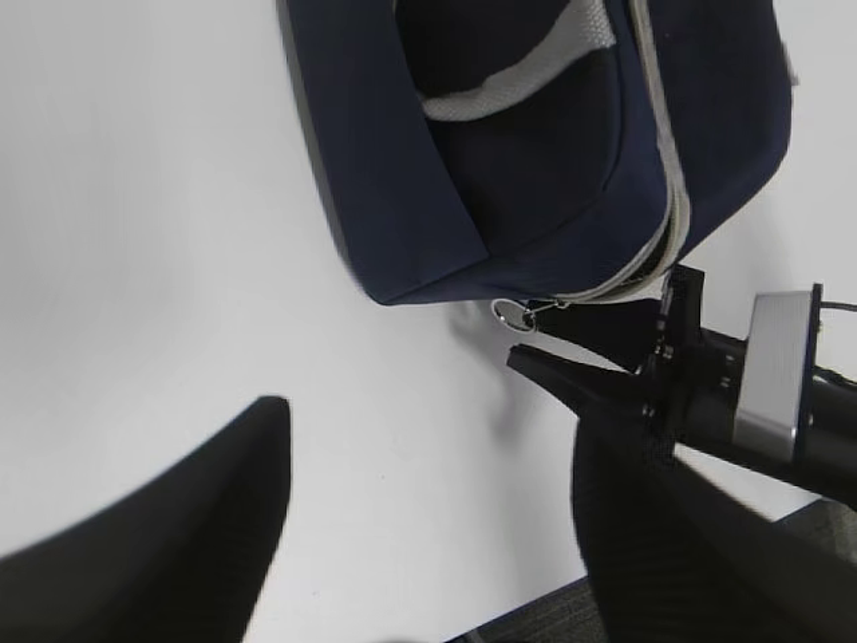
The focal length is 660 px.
Seen from the wrist camera, the bag at (510, 148) sits off the gripper axis vertically, at 36 mm up.
Looking down the gripper's axis, the fingertips are behind the bag at (510, 148) by 157 mm.
The off-center distance of the bag at (510, 148) from the gripper centerline is 28 mm to the right.
